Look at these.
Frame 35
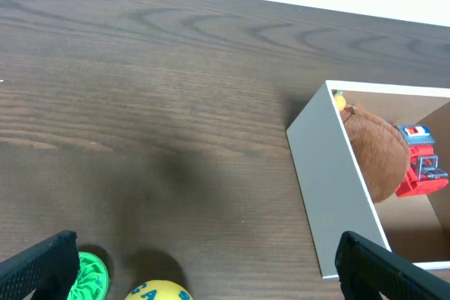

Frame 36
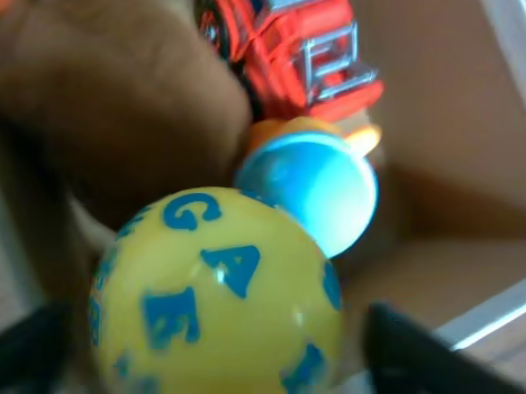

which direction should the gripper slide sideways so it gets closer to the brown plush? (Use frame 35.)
Right
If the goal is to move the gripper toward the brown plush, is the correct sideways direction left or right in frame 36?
Left
